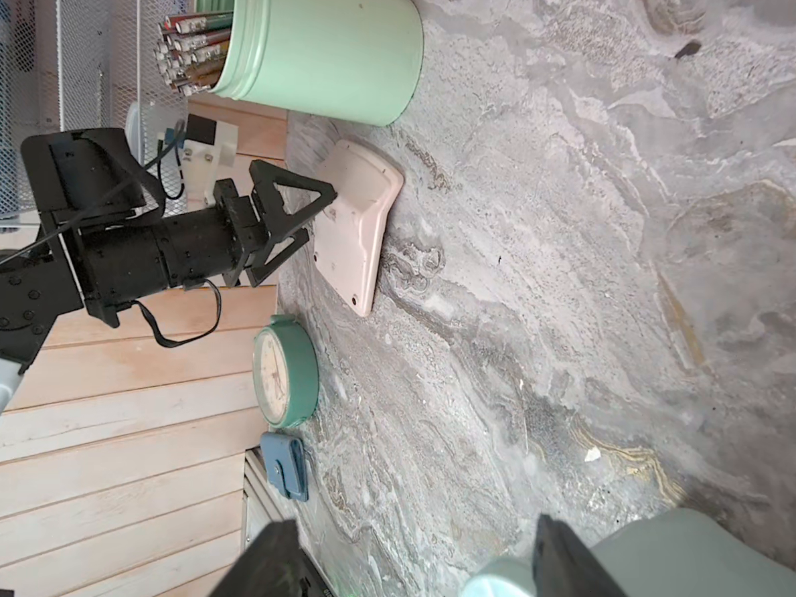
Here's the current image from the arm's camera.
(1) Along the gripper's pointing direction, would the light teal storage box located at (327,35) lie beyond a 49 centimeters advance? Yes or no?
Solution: No
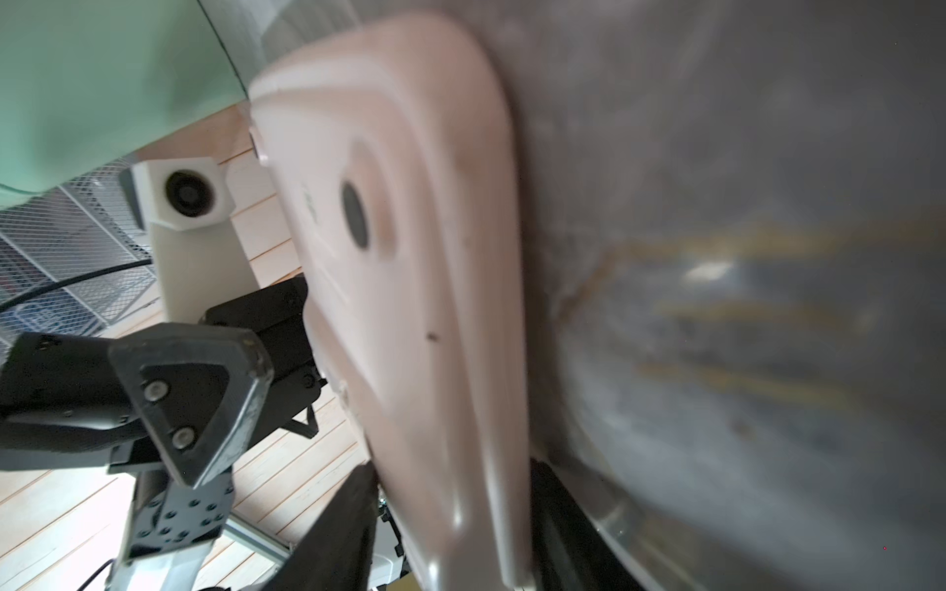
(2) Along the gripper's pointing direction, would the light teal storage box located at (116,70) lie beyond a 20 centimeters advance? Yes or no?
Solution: No
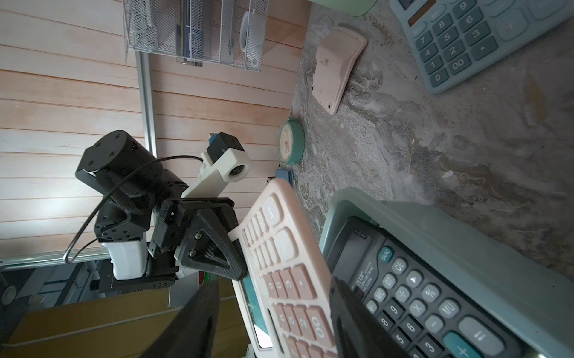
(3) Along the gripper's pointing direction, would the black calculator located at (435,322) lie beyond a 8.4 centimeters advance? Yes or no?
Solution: No
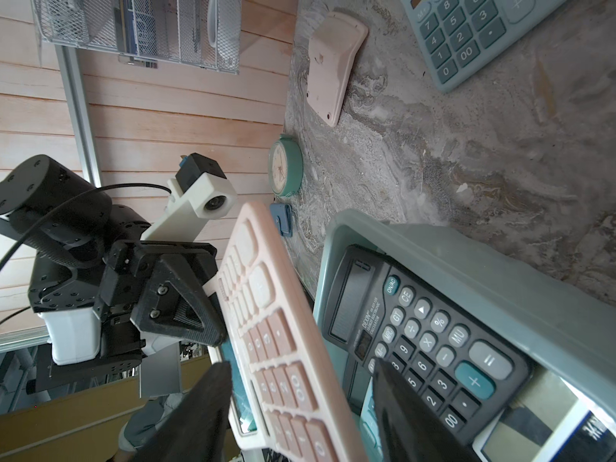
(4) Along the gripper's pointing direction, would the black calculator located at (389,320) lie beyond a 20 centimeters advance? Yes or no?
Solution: No
